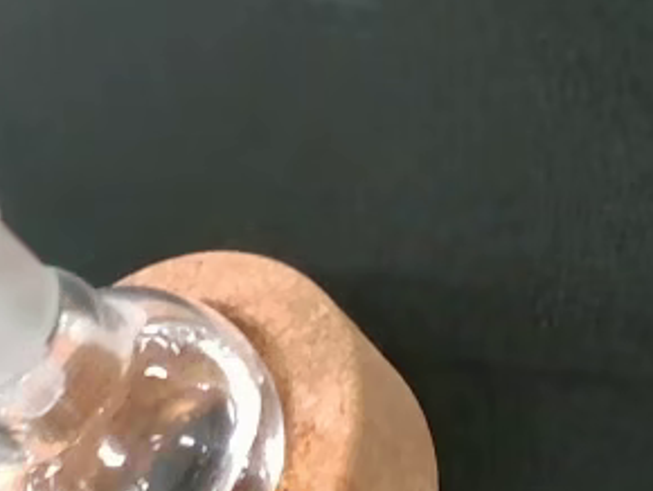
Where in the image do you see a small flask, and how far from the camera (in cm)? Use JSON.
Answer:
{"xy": [115, 451], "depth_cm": 21.0}

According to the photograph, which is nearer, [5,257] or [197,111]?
[5,257]

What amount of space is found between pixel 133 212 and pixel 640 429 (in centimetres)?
13.5

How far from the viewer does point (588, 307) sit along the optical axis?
0.797 feet

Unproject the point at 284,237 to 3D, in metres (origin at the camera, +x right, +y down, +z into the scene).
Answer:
(-0.009, -0.002, 0.288)

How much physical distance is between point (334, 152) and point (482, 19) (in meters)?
0.043

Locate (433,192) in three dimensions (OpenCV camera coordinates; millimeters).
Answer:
(21, -11, 275)

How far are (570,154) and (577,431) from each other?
0.194 feet

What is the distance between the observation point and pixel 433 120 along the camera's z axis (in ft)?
0.941

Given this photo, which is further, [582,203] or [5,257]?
[582,203]

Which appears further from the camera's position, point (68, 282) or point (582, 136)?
point (582, 136)

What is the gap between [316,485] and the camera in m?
0.209

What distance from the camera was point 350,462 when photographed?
0.210 m

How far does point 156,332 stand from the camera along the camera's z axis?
21.8 centimetres

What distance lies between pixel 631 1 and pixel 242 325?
109mm

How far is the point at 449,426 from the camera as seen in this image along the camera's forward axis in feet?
0.794

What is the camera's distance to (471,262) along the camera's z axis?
0.260 meters

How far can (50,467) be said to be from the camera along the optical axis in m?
0.209
